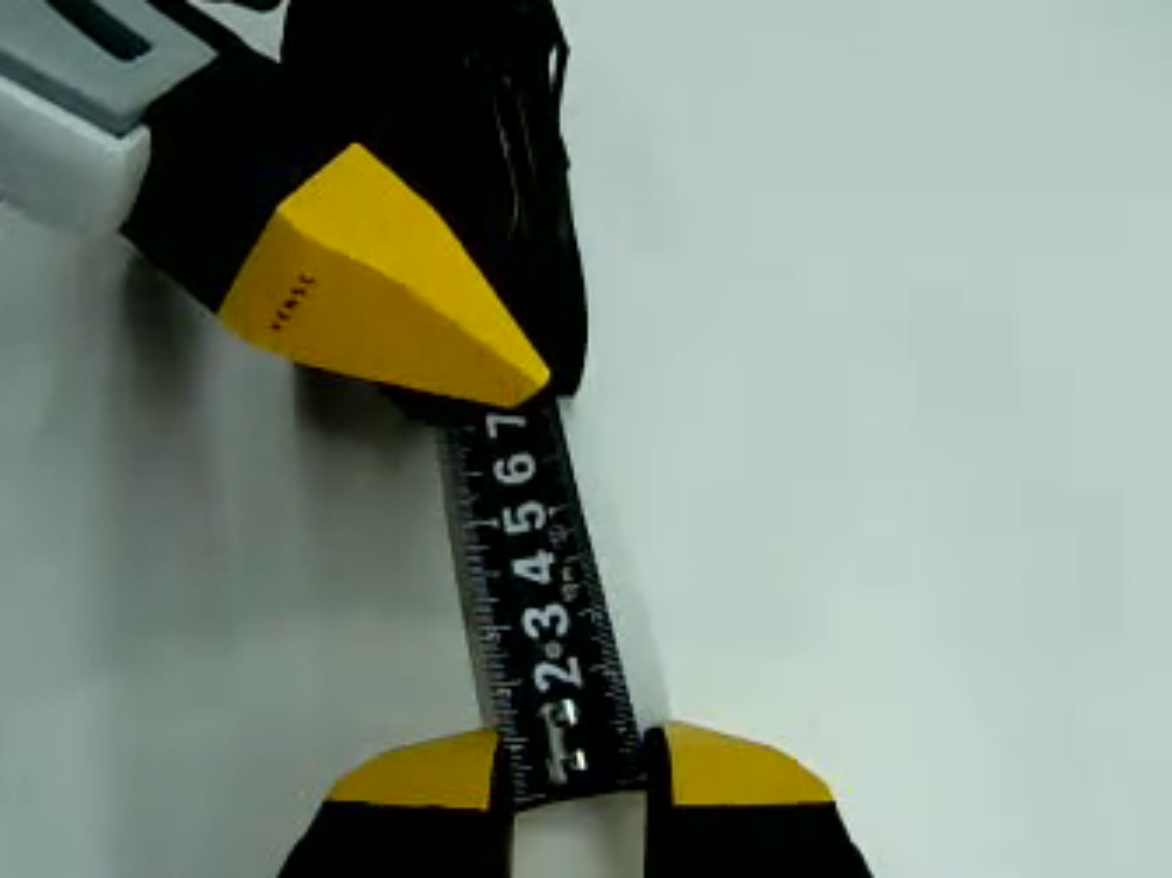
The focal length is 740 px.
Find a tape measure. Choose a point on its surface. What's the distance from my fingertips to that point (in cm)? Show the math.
Where the fingertips would meet: at (604, 701), depth ≈ 12.5 cm
Tape measure: at (540, 624), depth ≈ 11.3 cm
Ahead = object depth - fingertip depth = 11.3 - 12.5 = -1.2 cm
Right of the fingertips ≈ -1.1 cm
Down from the fingertips ≈ -2.0 cm
Total distance = √(ahead² + right² + down²) = √((-1.2)² + (-1.1)² + (-2.0)²) = 2.6 cm
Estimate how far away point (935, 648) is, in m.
0.127
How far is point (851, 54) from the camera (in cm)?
21.3
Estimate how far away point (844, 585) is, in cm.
13.6
